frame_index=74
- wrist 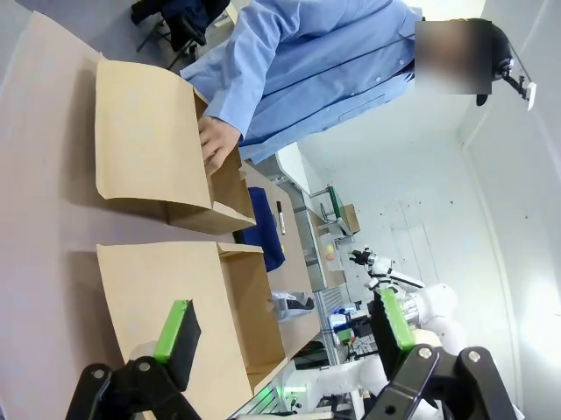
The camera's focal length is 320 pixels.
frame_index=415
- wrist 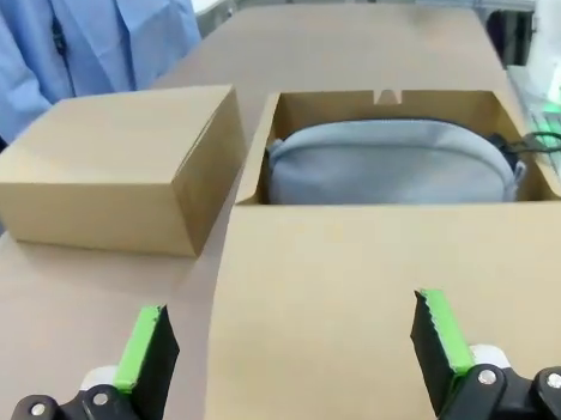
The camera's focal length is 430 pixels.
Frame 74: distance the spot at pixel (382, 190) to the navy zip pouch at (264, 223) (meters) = 3.11
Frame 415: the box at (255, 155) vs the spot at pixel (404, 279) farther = box at (255, 155)
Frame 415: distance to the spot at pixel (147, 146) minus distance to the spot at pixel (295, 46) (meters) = -0.39
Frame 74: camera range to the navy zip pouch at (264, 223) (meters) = 0.79
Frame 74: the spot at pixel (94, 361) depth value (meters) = 0.28
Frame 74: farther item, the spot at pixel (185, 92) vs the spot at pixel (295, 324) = spot at pixel (295, 324)
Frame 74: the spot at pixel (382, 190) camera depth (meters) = 3.62
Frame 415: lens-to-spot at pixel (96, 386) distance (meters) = 0.09
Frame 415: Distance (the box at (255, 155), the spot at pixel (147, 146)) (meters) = 0.10
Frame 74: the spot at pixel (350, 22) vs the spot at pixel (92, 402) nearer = spot at pixel (92, 402)
